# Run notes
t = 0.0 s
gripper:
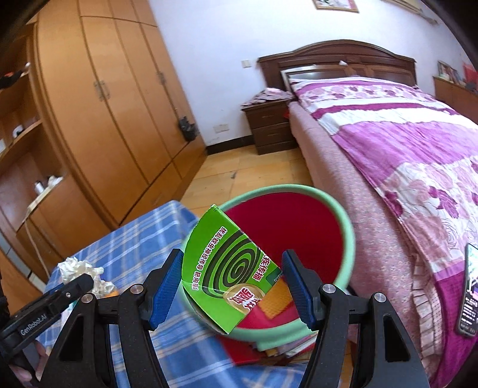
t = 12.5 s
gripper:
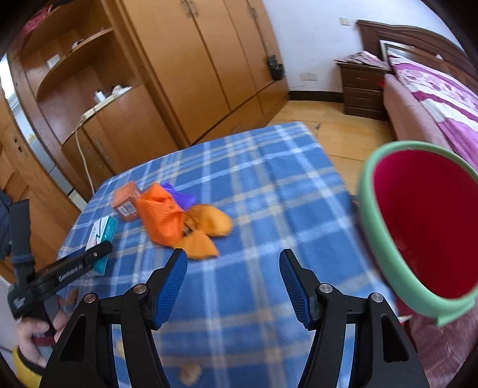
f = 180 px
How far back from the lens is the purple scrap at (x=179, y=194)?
25.8 centimetres from the camera.
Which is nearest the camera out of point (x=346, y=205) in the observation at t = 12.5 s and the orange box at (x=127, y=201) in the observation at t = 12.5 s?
Point (x=346, y=205) in the observation at t = 12.5 s, I think.
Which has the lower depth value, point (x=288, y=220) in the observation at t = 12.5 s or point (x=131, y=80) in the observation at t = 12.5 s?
Closer: point (x=288, y=220) in the observation at t = 12.5 s
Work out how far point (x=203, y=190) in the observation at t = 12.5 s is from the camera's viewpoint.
It's about 27.7 centimetres away.
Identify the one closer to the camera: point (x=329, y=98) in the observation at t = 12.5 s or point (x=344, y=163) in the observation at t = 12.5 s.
It looks like point (x=344, y=163) in the observation at t = 12.5 s is nearer.
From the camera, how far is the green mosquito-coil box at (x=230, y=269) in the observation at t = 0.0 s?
The camera is 10.8 centimetres from the green mosquito-coil box at (x=230, y=269) in the observation at t = 0.0 s.
